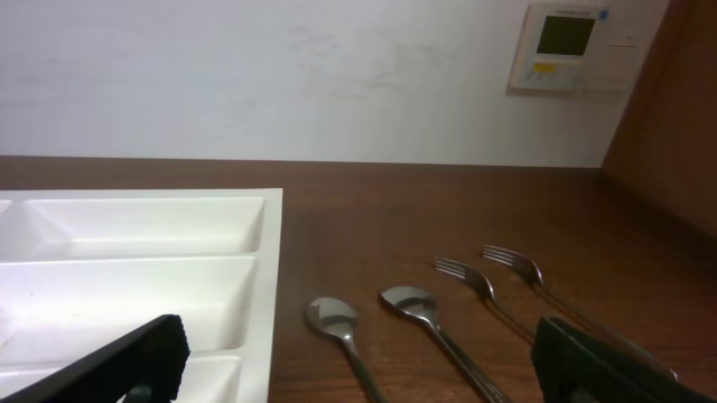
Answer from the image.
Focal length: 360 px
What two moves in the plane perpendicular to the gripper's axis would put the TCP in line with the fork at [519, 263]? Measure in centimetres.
right 18.0, then down 16.0

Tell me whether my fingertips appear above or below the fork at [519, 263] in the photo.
below

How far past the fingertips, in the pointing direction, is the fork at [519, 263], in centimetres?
26.7

